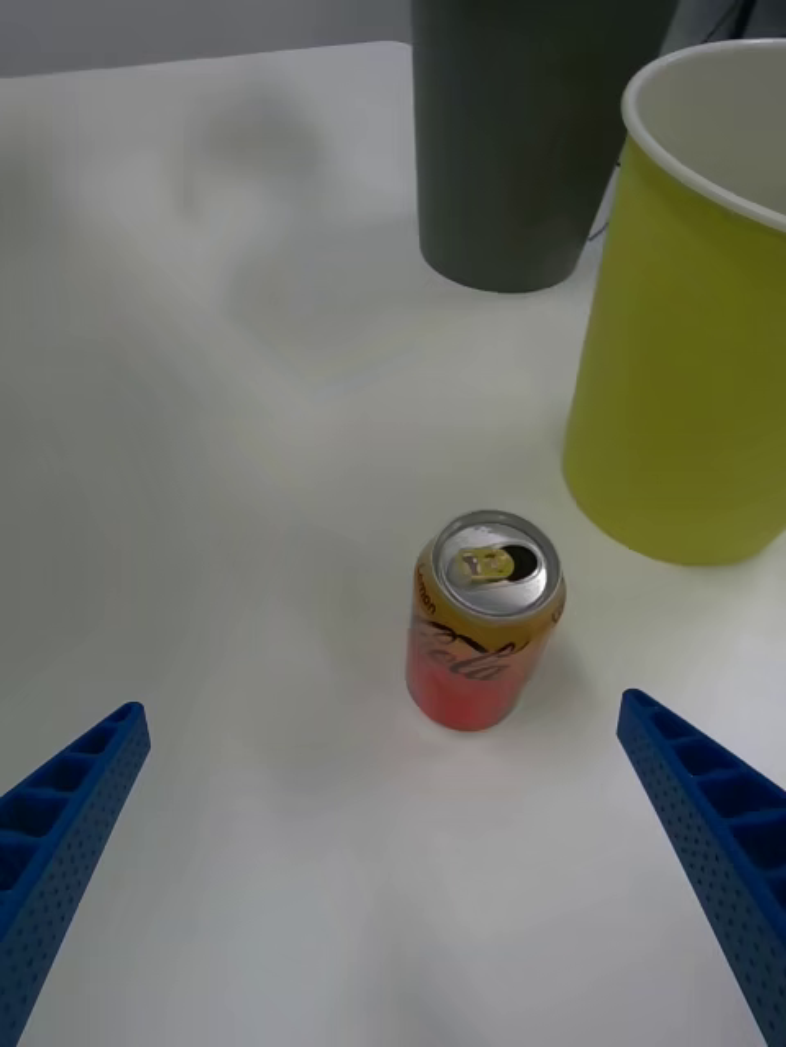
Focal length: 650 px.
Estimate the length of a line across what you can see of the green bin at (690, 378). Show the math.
Physical span: about 28.0 cm
Edges: (674, 53), (674, 563)
Span in the image = 563 - 53 = 510 px
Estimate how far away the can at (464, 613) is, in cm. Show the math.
Physical span: about 6.2 cm
Edges: (413, 588), (542, 651)
Span in the image = sqrt((542 - 413)^2 + (651 - 588)^2) = 144 px
Distance from the camera = focal length * physical span / span in the image = 650 * 6.2 / 144 = 28.0 cm
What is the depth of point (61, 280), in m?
0.582
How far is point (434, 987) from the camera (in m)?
0.284
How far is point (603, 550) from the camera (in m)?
0.428
